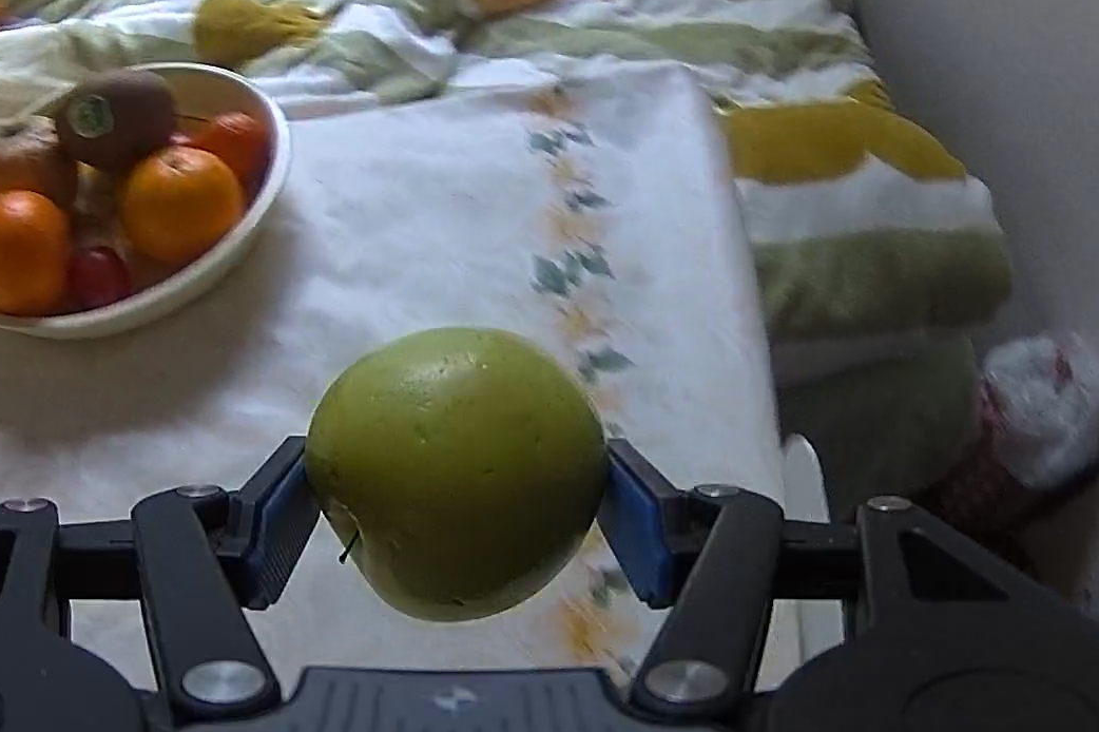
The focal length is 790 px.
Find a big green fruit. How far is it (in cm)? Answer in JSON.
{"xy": [455, 455], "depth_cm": 11.3}
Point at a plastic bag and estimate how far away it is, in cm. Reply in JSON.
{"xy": [1047, 402], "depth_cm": 56.6}
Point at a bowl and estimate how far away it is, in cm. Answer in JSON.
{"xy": [209, 93], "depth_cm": 42.5}
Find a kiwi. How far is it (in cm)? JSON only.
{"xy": [115, 116], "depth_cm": 33.6}
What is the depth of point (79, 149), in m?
0.34
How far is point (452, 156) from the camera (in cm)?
41.5
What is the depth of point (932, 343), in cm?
51.6
